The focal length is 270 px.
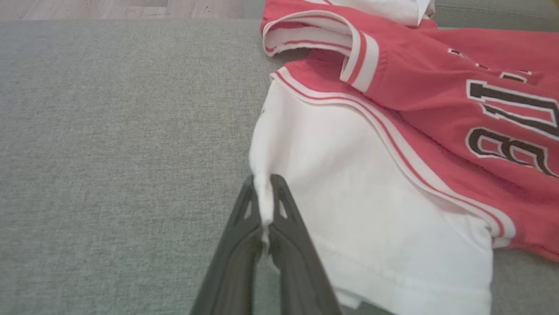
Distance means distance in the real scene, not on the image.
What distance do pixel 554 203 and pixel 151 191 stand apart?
0.207 m

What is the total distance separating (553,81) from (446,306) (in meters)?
0.188

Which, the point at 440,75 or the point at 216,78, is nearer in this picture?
the point at 440,75

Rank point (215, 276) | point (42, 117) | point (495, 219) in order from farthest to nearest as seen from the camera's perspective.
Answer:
1. point (42, 117)
2. point (495, 219)
3. point (215, 276)

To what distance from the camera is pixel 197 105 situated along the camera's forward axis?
6.73 inches

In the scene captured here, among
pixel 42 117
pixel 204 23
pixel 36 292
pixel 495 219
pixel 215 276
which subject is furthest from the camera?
pixel 204 23

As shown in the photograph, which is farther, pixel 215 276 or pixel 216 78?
pixel 216 78

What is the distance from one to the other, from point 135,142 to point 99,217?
46 mm

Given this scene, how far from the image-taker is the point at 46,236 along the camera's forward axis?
0.114 metres

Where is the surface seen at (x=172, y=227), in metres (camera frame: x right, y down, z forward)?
(-0.050, 0.033, 0.124)

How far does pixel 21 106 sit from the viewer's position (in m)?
0.157

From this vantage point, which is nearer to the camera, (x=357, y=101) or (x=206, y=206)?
(x=206, y=206)

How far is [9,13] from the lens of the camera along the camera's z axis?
81.3cm

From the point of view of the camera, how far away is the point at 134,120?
0.158 metres

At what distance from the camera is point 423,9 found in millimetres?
247

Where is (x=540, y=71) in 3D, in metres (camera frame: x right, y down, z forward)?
(0.192, -0.063, 0.201)

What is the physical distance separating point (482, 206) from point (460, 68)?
3.18 inches

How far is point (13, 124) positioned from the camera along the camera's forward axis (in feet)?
0.485

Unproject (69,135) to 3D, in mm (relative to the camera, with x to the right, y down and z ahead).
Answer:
(-120, -13, 147)

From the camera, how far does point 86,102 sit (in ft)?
0.536

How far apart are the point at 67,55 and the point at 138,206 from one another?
0.150 m

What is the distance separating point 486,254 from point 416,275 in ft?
0.106

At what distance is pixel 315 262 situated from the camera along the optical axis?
0.219 feet
